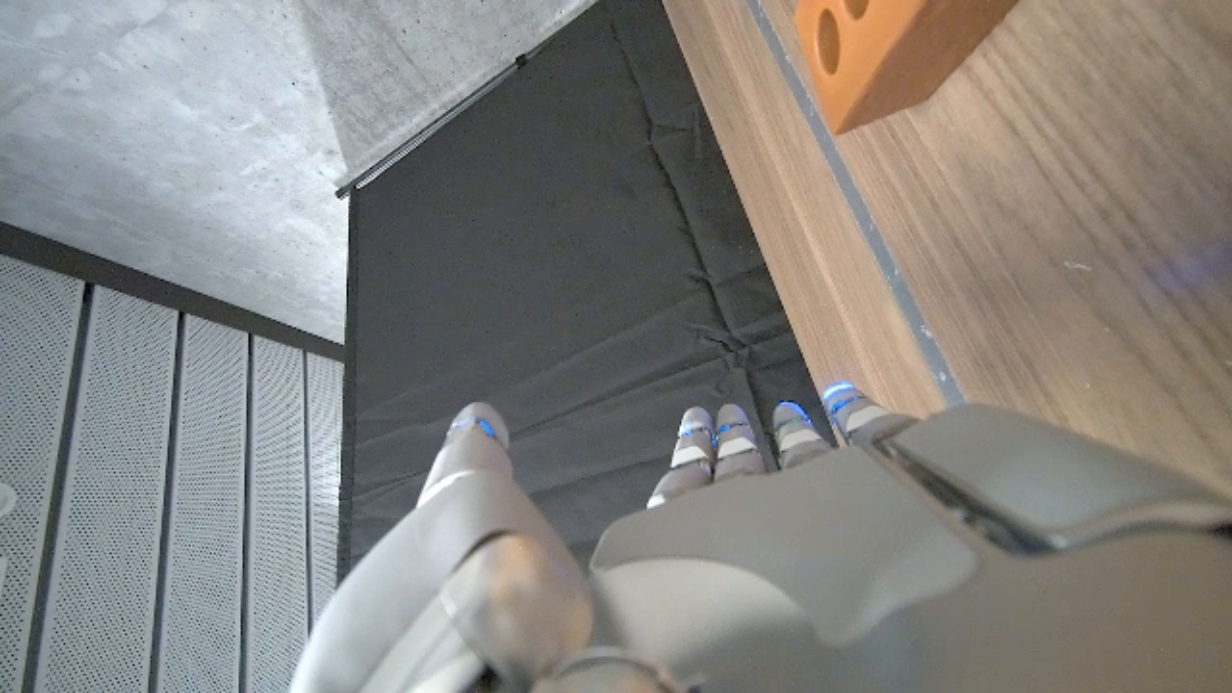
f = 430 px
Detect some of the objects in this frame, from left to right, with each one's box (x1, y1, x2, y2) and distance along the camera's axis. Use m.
1. black fabric backdrop: [343, 0, 820, 564], 0.758 m
2. orange brick: [795, 0, 1016, 133], 0.138 m

